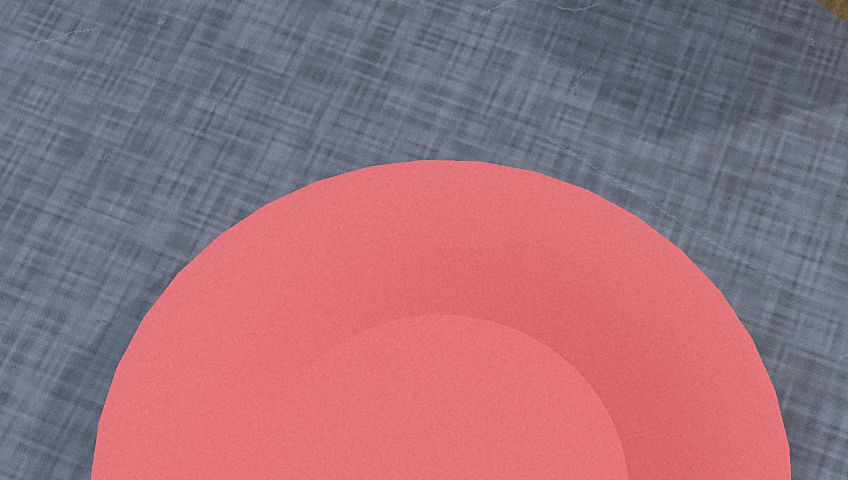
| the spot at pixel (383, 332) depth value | 36.3 centimeters |
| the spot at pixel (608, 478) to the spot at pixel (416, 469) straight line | 4.1 centimeters |
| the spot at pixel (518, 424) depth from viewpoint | 35.3 centimeters |
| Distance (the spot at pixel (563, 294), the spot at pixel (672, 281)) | 2.4 centimeters |
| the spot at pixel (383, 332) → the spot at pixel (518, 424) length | 3.7 centimeters |
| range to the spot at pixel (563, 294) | 36.0 centimeters |
